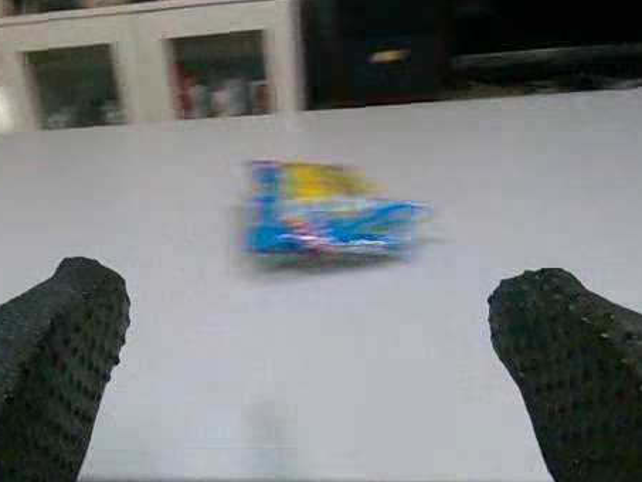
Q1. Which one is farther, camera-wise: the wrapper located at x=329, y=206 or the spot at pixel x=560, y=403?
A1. The wrapper located at x=329, y=206

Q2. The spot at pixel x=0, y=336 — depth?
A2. 2.7 inches

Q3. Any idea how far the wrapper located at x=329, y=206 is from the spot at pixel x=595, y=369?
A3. 11.9 inches

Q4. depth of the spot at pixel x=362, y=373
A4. 10.6 inches

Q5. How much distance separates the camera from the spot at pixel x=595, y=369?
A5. 3.1 inches

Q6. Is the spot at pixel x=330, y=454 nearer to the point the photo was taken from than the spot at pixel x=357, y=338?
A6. Yes

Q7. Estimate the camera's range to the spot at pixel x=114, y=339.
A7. 3.7 inches

